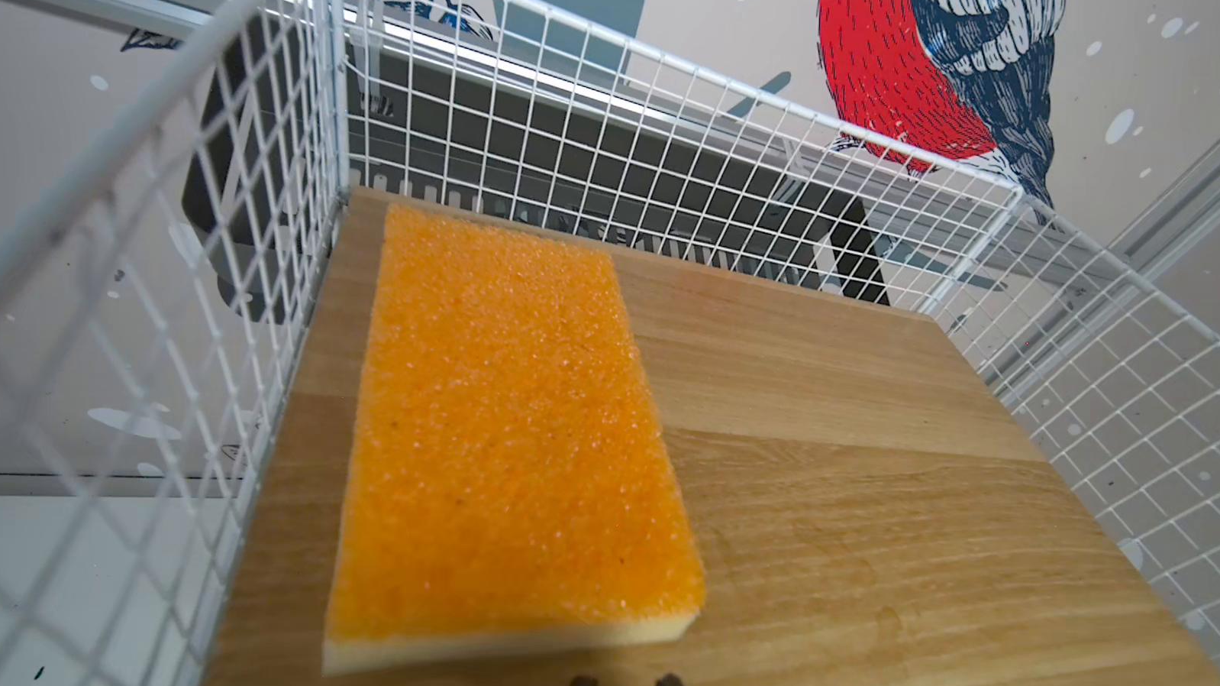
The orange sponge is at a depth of 9.8 cm.
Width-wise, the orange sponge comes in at 6.7 cm.
